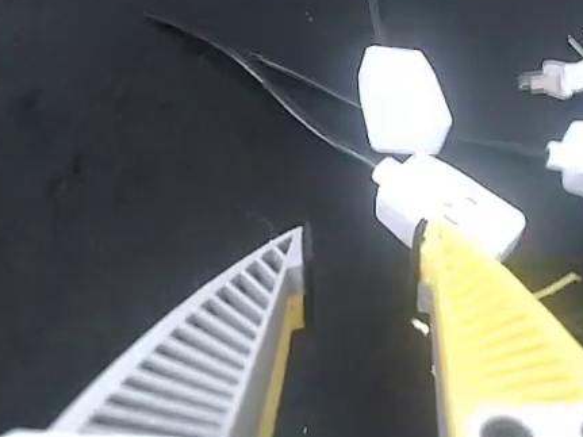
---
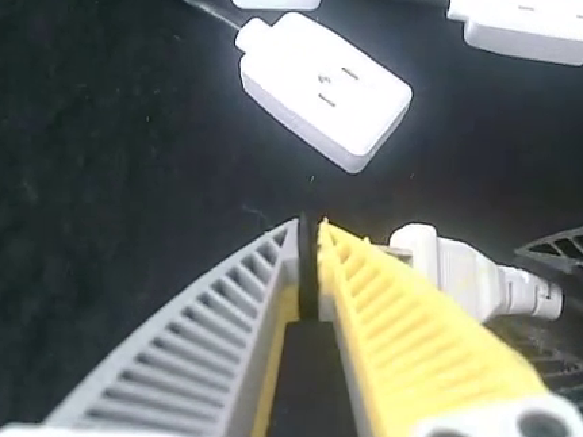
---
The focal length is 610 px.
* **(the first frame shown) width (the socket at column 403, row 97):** 34 mm
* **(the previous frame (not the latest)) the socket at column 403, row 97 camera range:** 235 mm
